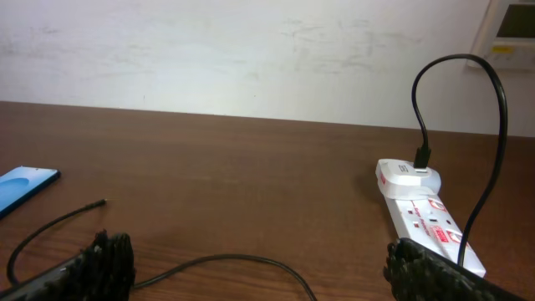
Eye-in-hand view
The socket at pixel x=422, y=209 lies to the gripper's right.
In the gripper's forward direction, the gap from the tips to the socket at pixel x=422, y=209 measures 19.9 centimetres.
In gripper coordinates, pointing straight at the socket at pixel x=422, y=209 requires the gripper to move down.
